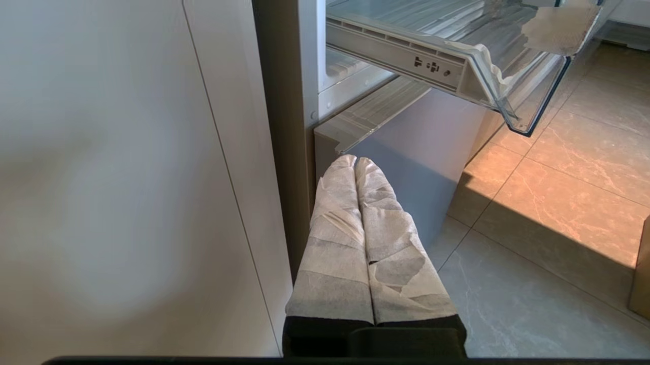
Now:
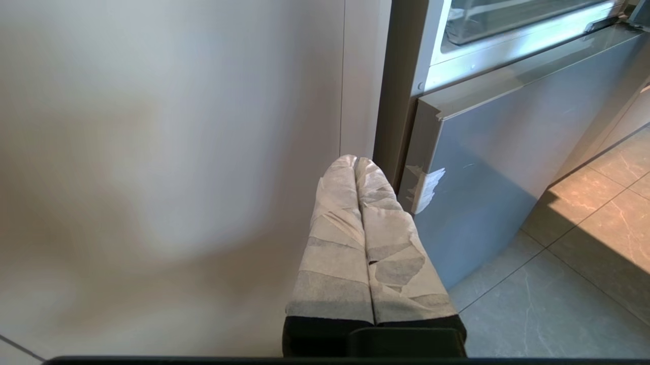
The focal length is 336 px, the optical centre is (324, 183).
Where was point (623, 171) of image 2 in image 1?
[518, 141]
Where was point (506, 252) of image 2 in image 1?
[438, 240]
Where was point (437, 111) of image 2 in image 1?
[336, 141]
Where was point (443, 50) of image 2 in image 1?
[328, 74]
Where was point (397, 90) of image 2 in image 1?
[289, 123]
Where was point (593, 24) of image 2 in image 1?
[470, 22]
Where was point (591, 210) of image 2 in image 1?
[501, 183]
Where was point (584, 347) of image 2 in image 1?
[519, 314]
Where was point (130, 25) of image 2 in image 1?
out of view
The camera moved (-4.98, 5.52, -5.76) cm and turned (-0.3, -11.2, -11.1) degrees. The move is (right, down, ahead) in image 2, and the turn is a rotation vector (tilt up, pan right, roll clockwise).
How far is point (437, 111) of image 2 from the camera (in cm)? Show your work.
Same point in image 1: (336, 141)
Lens distortion: small
Without the rotation = (336, 141) rotated by (0.3, 11.2, 11.1) degrees = (411, 148)
Parallax in y = 148 − 111 = 37 px
Pixels from centre = 148 − 183 = -35 px
Depth = (focal length × move down − pixels from centre × move ahead) ÷ parallax = (336 × 5.52 − (-35) × (-5.76)) ÷ 37 = (1854.72 − 201.6) ÷ 37 = 1653.12 ÷ 37 = 44.7 cm
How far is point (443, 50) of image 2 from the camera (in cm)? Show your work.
Same point in image 1: (328, 74)
Lens distortion: small
Without the rotation = (328, 74) rotated by (0.3, 11.2, 11.1) degrees = (416, 78)
Parallax in y = 78 − 50 = 28 px
Pixels from centre = 78 − 183 = -105 px
Depth = (focal length × move down − pixels from centre × move ahead) ÷ parallax = (336 × 5.52 − (-105) × (-5.76)) ÷ 28 = (1854.72 − 604.8) ÷ 28 = 1249.92 ÷ 28 = 44.6 cm
